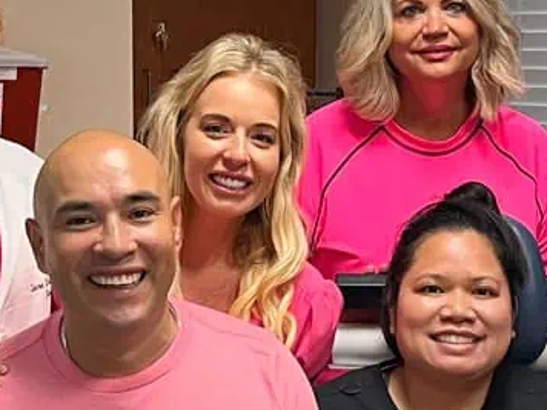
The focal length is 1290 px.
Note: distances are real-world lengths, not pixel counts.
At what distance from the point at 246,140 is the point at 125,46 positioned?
1.14 metres

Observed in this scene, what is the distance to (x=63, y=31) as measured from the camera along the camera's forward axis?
121 inches

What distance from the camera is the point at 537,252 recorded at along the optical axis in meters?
1.99

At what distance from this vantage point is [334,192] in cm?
245

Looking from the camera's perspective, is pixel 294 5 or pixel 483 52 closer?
pixel 483 52

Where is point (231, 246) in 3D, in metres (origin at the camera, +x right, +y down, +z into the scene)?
(-0.07, 0.07, 2.17)

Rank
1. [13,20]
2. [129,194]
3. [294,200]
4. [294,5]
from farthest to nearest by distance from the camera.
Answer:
[294,5] → [13,20] → [294,200] → [129,194]

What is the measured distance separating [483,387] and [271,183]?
502 millimetres

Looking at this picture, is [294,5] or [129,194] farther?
[294,5]

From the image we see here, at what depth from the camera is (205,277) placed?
7.08 ft

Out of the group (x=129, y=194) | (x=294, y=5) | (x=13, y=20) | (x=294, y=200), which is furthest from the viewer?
(x=294, y=5)

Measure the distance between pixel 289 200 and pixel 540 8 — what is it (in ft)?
7.50

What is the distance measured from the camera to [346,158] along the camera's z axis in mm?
2491

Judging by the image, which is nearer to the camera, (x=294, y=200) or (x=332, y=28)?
(x=294, y=200)

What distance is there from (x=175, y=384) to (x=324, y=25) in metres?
3.20

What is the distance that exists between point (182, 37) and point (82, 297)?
275cm

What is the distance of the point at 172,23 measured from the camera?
14.1 feet

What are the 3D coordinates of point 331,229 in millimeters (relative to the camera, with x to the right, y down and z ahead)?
(110, 47, 2445)

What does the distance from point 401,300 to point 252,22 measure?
2.82 m

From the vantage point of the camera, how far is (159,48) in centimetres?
426

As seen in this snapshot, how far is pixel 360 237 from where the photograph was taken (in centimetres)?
243

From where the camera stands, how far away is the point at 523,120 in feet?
8.45

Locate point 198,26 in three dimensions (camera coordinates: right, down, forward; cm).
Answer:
(-25, -60, 439)
